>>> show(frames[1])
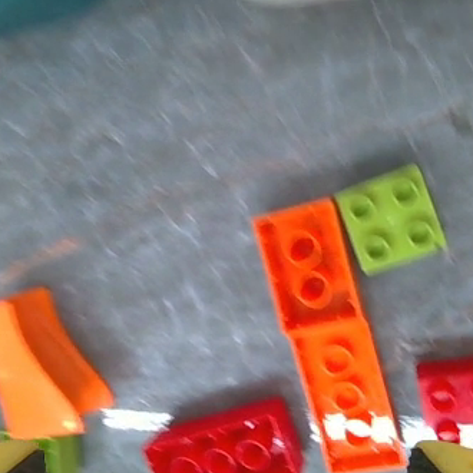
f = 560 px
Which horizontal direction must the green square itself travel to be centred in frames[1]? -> left
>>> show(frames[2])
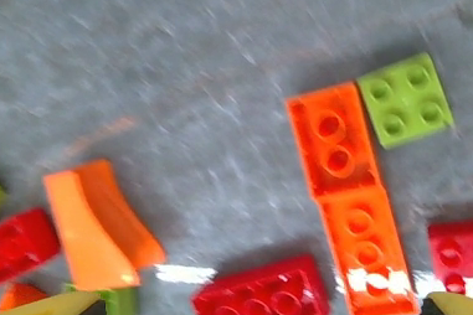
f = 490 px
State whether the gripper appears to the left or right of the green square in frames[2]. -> left
